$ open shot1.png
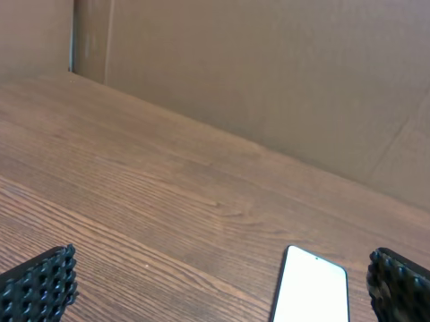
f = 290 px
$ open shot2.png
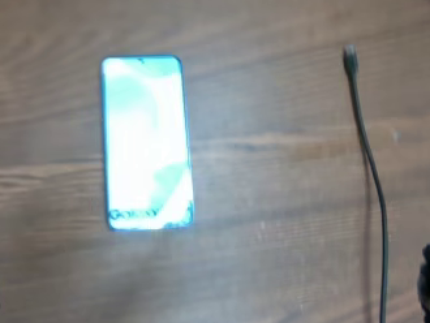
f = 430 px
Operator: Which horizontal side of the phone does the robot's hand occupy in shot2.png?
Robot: right
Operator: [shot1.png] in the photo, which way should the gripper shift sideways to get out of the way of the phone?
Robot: left
